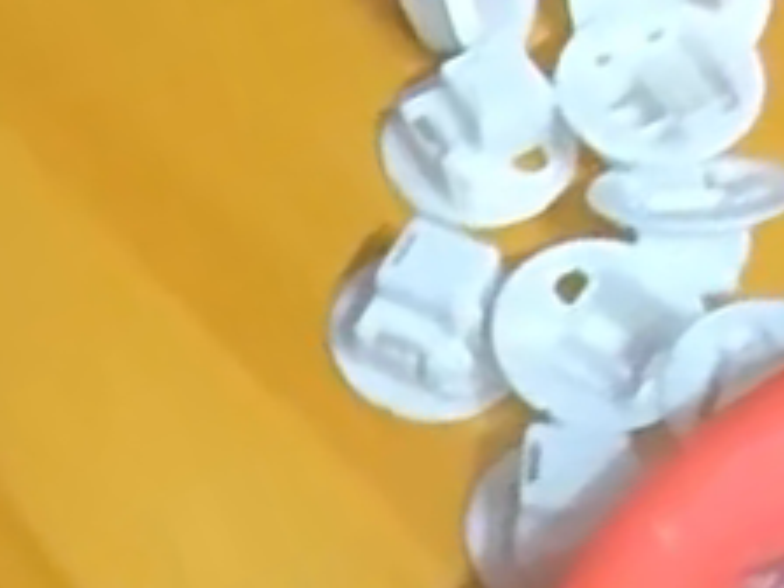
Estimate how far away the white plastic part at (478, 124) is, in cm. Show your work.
Endpoints: (387, 178), (556, 106)
Actual span ≈ 3.1 cm
Span in pixels = √((556 − 387)² + (178 − 106)²) = 184 px
Focal length ≈ 2080 px
Depth = focal length × actual span ÷ span in pixels = 2080 × 3.1 ÷ 184 = 35.0 cm
